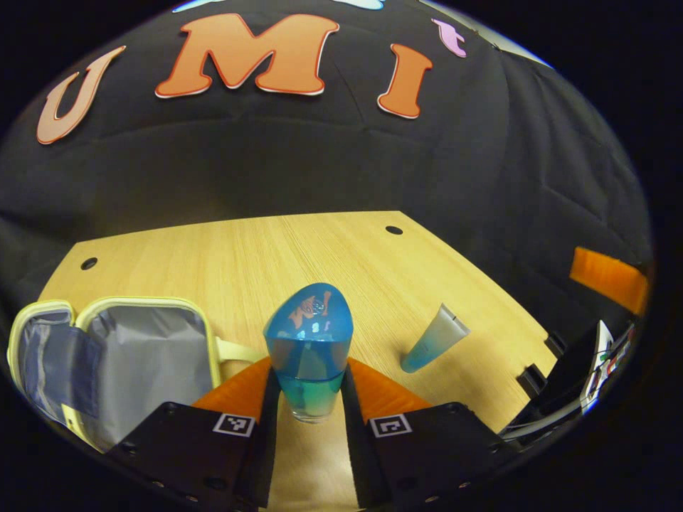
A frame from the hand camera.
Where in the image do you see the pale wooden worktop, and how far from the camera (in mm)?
<283, 249>, 527 millimetres

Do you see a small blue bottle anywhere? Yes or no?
yes

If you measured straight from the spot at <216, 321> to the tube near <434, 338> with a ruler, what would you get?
316 millimetres

